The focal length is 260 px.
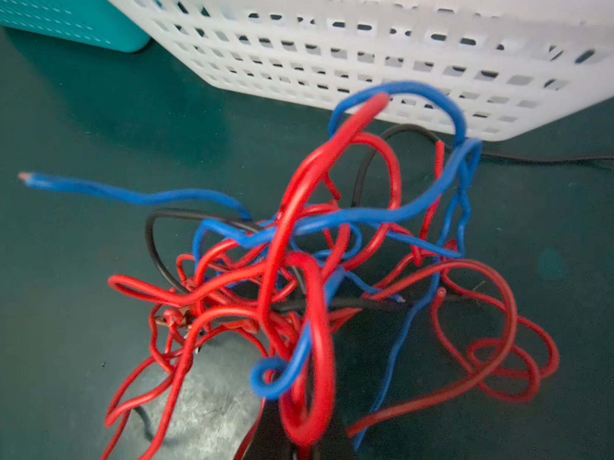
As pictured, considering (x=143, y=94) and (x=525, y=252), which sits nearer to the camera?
(x=525, y=252)

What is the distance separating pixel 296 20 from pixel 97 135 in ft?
0.594

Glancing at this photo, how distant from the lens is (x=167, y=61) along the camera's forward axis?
0.197 m

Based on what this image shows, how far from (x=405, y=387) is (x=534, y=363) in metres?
0.056

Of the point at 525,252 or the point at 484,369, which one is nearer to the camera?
the point at 484,369

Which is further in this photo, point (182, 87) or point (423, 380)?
point (182, 87)

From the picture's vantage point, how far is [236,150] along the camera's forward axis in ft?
0.557

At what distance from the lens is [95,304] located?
158 millimetres

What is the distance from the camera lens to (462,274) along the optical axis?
5.33 inches

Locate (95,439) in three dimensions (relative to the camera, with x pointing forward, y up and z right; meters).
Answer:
(0.140, -0.106, -0.114)

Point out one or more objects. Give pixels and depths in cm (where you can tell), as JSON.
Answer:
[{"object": "cables", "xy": [321, 331]}, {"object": "green mat", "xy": [38, 279], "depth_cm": 16.7}]

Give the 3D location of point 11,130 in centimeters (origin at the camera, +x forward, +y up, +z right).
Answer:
(20.3, 7.7, -24.2)

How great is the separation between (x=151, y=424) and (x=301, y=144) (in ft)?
0.557

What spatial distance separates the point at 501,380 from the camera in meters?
0.123

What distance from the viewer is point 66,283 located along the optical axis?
0.164m

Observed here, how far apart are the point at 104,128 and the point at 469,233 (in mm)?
255

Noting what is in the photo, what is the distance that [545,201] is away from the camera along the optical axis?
0.452ft

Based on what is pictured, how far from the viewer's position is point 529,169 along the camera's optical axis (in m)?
0.143
